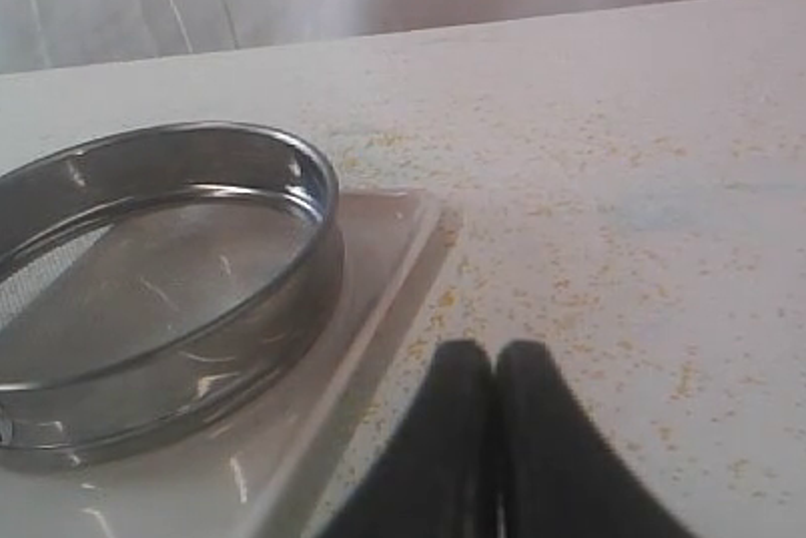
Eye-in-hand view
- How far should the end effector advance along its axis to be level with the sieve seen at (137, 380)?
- 21.7 centimeters ahead.
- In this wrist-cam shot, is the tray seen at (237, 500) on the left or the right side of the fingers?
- Left for the tray seen at (237, 500).
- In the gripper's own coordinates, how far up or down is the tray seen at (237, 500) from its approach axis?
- The gripper's vertical error to the tray seen at (237, 500), expressed in its own frame, is 17.0 centimeters down.
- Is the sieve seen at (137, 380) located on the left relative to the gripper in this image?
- yep
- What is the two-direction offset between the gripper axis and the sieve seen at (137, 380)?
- Move the gripper 12.3 centimeters left and 13.2 centimeters down.
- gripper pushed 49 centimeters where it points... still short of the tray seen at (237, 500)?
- nope
